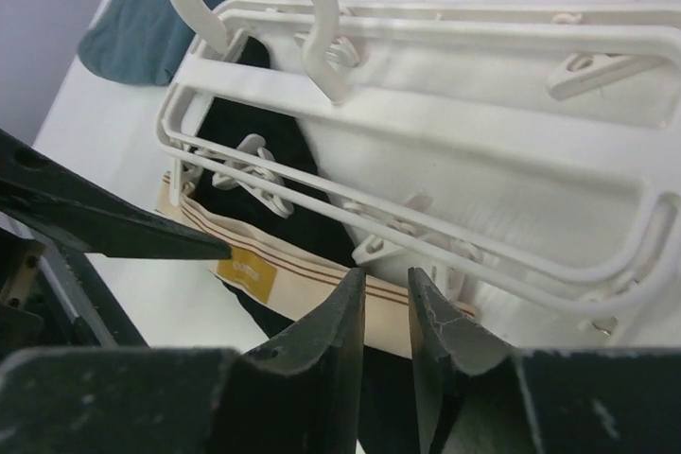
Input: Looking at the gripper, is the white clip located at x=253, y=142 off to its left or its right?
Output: Left
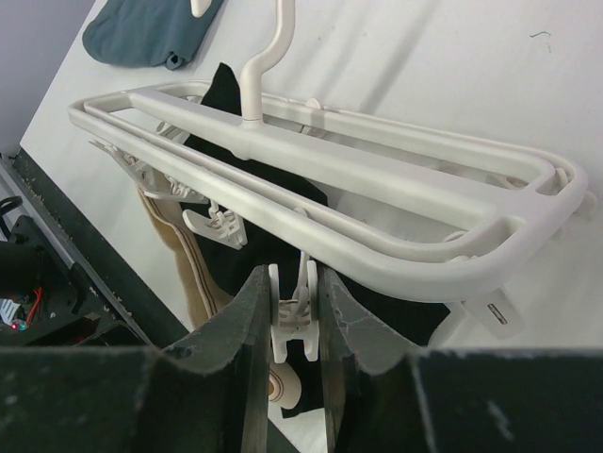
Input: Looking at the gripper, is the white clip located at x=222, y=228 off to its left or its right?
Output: Left
